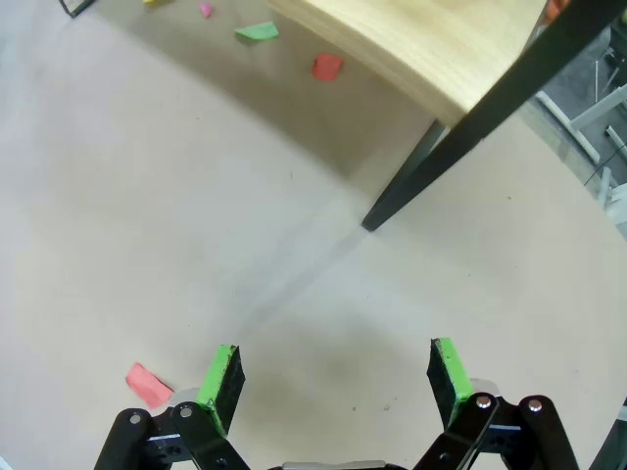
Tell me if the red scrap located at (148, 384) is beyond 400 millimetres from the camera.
No.
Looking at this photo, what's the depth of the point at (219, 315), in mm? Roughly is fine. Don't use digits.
Two hundred forty-six millimetres.
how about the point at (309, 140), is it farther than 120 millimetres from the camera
Yes.
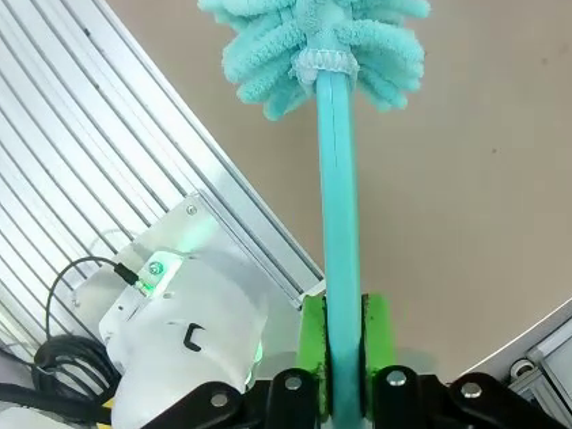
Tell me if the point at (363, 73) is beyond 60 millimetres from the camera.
Yes.
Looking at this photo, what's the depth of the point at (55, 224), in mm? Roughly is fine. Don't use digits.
Five hundred sixty-three millimetres.
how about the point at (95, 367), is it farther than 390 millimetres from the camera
Yes.
